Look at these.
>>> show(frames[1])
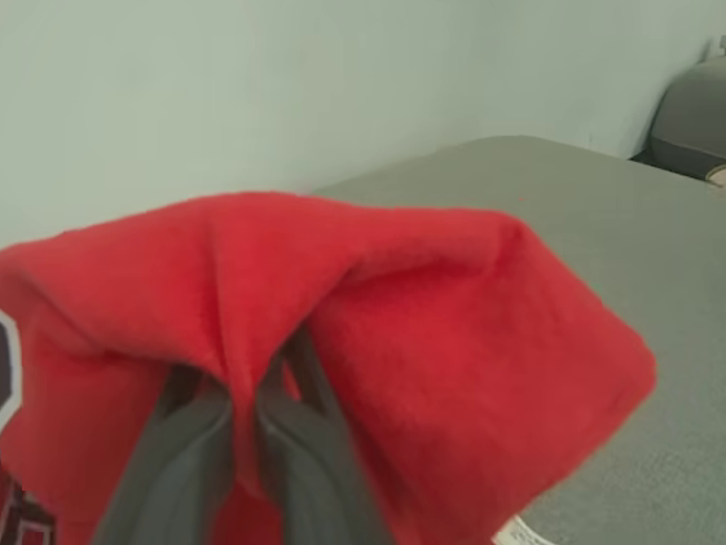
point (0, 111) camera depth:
38.3 centimetres.
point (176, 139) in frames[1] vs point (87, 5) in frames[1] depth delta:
10.2 centimetres.
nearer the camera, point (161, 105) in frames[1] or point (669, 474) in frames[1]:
Point (669, 474) in frames[1].
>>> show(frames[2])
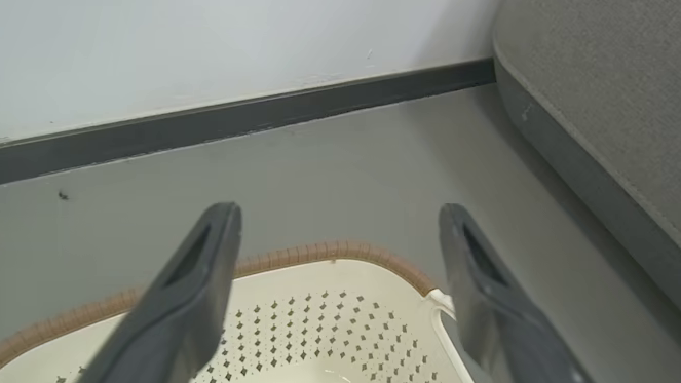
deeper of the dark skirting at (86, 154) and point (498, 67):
Point (498, 67).
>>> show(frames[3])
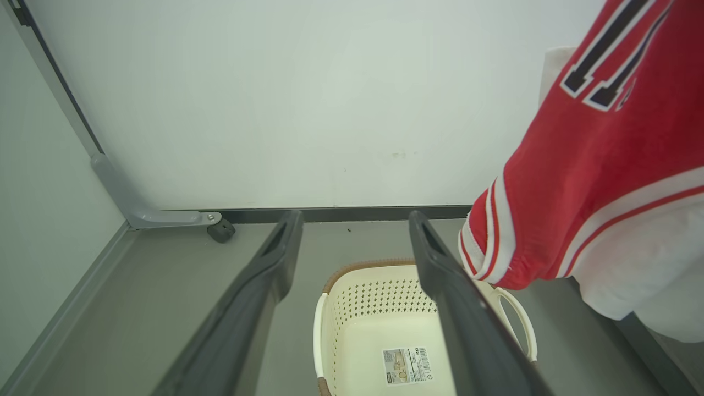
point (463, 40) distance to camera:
47.5 centimetres.
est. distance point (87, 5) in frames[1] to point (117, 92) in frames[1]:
6.2 centimetres.
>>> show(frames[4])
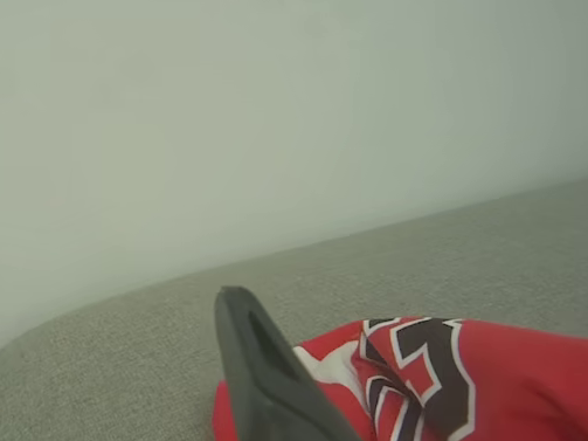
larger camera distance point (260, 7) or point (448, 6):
Point (448, 6).
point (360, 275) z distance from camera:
41.4 centimetres.
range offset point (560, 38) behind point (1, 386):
28.1 centimetres.
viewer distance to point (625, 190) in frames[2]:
46.5 centimetres.
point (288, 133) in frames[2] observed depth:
59.2 centimetres.
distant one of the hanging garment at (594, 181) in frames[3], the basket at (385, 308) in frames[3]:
The basket.
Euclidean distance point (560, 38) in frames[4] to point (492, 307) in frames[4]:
30.1 centimetres.
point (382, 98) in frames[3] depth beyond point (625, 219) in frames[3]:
37.2 centimetres.
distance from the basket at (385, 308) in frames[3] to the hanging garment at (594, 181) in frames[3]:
42.3 centimetres.
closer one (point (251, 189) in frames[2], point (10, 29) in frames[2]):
Point (10, 29) in frames[2].
